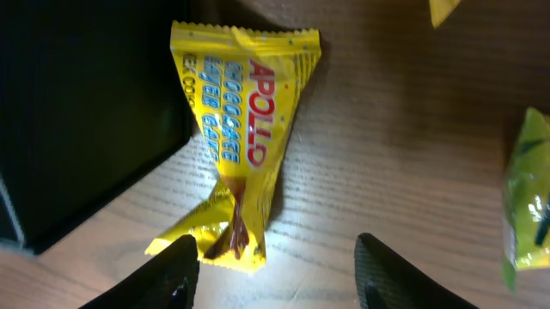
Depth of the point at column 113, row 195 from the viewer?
Roughly 8.9 cm from the viewpoint.
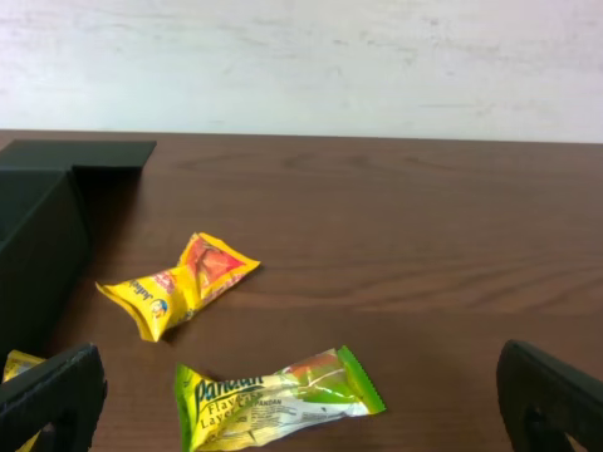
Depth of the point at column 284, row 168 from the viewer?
Roughly 51.8 cm from the viewpoint.
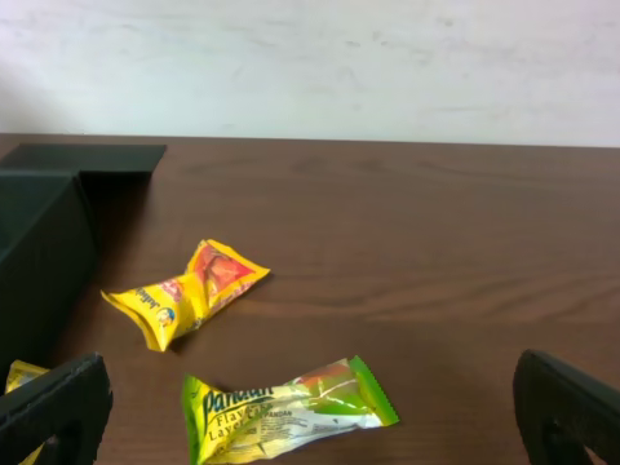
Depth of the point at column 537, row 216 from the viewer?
Roughly 45.7 cm from the viewpoint.
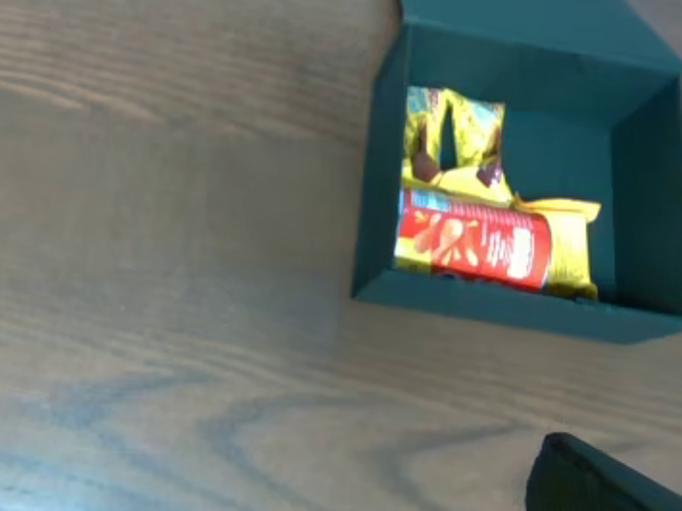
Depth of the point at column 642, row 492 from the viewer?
Roughly 8.0 cm from the viewpoint.
